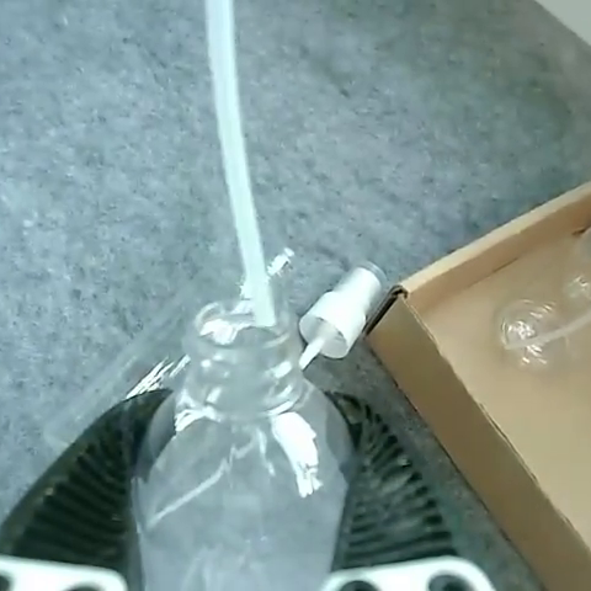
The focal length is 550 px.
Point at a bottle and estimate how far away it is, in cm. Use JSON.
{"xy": [243, 473], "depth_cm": 10.4}
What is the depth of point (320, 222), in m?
0.27
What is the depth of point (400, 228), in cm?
27.3
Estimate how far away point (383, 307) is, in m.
0.22
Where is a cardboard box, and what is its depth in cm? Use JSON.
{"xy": [552, 448], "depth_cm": 22.8}
